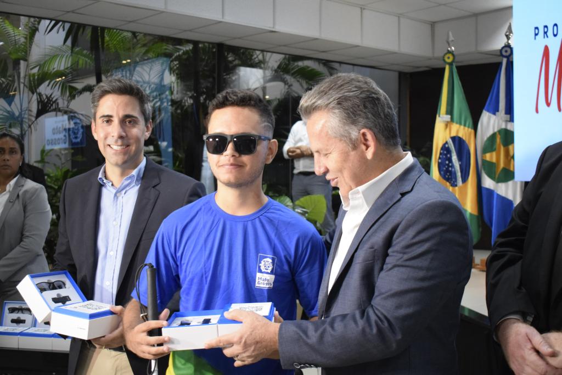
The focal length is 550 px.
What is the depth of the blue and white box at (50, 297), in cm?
181.7
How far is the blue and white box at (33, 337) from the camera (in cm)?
267.8
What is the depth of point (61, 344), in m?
2.654
